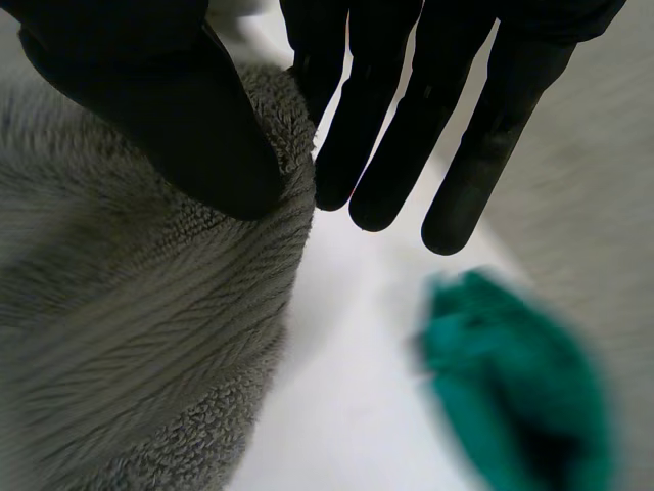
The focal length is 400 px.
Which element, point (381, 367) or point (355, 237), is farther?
point (355, 237)

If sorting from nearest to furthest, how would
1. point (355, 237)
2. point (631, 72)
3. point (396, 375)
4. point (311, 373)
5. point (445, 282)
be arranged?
point (311, 373)
point (396, 375)
point (355, 237)
point (445, 282)
point (631, 72)

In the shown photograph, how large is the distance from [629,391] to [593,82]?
47.1 centimetres

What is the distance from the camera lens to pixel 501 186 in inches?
25.05

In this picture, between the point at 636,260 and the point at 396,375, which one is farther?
the point at 636,260

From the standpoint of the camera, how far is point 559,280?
63.0 centimetres

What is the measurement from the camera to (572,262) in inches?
24.20

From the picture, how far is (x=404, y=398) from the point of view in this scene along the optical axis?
253 millimetres

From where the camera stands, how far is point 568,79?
1.820 ft

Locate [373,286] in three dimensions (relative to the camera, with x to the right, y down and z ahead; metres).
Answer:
(0.037, 0.033, 0.297)

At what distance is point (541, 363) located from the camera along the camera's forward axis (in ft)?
0.909

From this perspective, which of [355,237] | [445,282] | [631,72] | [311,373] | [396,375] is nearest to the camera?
[311,373]

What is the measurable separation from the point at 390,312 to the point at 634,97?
1.612 feet

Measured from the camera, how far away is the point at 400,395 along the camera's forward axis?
0.829 feet

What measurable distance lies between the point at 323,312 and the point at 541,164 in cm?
50.8

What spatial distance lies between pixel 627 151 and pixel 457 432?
490mm

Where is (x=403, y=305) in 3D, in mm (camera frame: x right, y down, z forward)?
(62, 49, 312)

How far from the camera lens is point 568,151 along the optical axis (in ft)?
1.898

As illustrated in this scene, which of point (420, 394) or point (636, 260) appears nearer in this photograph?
point (420, 394)

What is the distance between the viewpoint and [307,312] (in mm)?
237

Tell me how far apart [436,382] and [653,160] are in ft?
1.592

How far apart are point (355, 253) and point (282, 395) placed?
0.136m

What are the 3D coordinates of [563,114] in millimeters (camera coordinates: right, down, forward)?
(342, -183, 569)
